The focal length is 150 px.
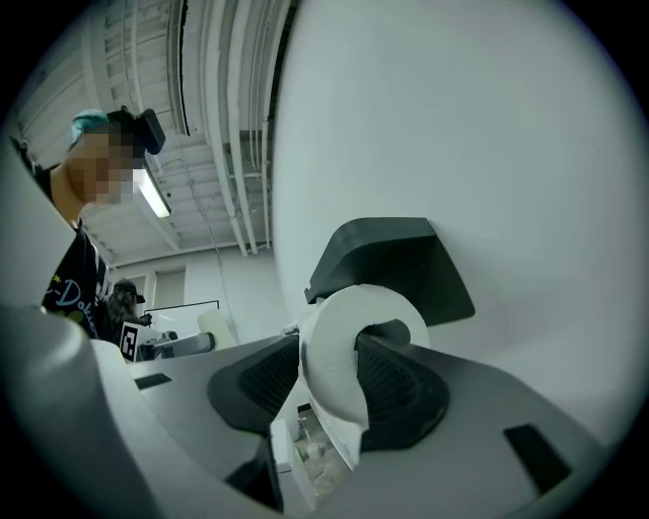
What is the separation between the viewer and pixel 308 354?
94mm

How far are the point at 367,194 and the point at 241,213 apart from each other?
6.536 feet

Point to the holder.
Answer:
[391,263]

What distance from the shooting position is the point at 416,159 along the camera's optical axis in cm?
13.1

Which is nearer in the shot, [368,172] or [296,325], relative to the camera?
[368,172]

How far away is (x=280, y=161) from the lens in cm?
89.1

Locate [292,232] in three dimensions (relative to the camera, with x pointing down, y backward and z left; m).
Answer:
(-0.134, -0.766, 0.165)

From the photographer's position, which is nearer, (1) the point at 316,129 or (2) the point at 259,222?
(1) the point at 316,129

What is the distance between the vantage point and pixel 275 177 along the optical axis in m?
1.194

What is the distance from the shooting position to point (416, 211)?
146 mm

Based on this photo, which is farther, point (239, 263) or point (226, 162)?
point (239, 263)

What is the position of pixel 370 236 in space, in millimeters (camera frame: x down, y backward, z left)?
(-15, -98, -30)

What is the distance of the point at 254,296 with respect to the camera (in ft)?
6.971

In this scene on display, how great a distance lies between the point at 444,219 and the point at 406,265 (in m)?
0.066

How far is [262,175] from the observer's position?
1380 mm

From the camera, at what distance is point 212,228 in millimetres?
2101

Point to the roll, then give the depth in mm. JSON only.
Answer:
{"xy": [340, 371], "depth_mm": 94}

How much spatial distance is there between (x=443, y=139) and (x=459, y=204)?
63 millimetres

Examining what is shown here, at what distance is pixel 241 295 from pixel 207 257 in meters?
1.008
